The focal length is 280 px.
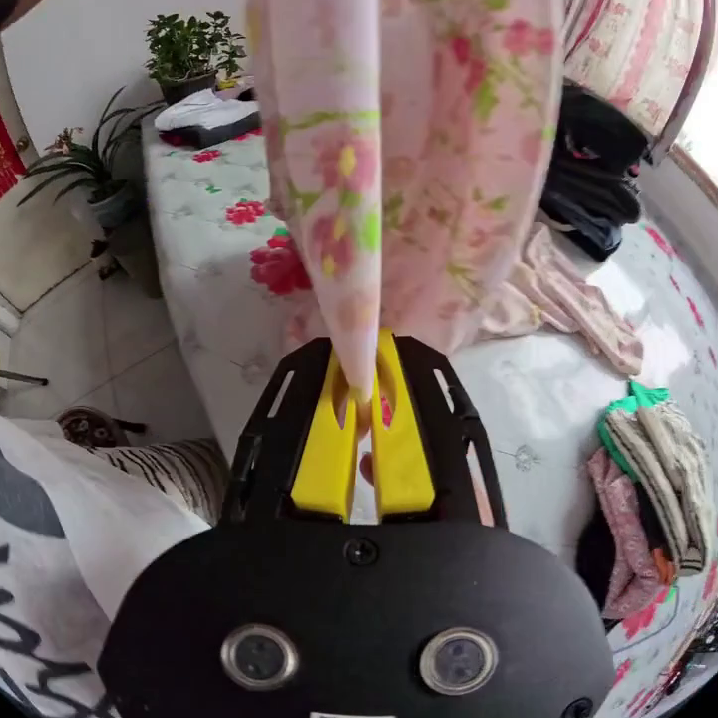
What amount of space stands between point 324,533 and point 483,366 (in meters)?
0.36

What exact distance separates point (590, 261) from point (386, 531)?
78.9 cm

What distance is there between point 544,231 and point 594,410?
0.37 meters

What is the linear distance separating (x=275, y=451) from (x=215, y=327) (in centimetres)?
32.5

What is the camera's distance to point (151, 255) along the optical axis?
1.04m

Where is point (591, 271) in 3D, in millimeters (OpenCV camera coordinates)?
(557, -194, 510)

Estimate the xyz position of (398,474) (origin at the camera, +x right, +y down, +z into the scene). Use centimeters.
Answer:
(1.0, 2.9, 6.7)

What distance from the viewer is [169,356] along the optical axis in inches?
43.44

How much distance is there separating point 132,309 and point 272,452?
1.64 metres

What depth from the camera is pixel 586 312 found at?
41.0 cm

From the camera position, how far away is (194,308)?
0.35 metres

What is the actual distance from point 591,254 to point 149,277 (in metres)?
1.73

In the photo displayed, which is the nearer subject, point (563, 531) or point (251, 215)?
point (563, 531)

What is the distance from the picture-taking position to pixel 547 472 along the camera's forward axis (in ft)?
1.03

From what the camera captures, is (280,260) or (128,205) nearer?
(280,260)

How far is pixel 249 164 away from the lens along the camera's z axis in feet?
1.74

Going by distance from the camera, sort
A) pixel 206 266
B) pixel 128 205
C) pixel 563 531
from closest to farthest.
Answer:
pixel 563 531 < pixel 206 266 < pixel 128 205

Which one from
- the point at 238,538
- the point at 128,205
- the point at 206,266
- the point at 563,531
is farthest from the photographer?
the point at 128,205

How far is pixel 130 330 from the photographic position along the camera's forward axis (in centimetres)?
113.0

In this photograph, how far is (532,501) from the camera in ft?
0.98

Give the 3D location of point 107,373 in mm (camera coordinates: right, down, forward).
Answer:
(-1222, 97, 1032)

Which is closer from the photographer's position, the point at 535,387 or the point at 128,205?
the point at 535,387

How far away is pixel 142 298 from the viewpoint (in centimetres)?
120.6
